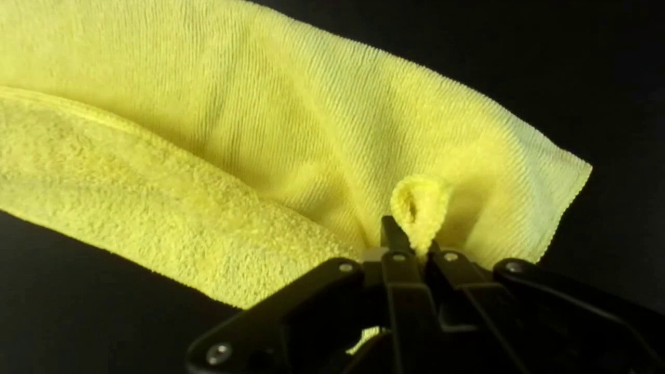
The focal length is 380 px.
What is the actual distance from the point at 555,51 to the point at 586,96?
0.03 m

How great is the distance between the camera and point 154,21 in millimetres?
191

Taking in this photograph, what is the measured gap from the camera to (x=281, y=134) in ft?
0.63

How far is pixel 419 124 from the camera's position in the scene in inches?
6.85

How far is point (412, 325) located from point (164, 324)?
0.19 m

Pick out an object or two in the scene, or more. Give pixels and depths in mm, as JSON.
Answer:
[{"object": "yellow-green cloth", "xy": [290, 104], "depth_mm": 187}]

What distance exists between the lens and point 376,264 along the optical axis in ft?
0.43

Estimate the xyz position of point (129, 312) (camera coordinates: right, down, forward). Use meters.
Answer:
(-0.125, 0.076, 0.232)

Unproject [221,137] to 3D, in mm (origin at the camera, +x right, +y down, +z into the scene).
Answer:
(-58, -26, 196)

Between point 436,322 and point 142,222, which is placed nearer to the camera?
point 436,322

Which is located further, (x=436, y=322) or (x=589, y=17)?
(x=589, y=17)

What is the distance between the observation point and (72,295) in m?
0.23

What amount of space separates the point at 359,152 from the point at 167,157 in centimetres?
9.1

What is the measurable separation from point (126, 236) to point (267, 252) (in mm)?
74

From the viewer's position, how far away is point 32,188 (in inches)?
7.48

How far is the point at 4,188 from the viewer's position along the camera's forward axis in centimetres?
18.9

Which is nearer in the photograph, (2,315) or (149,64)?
(149,64)

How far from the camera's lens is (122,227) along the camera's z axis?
19.0cm
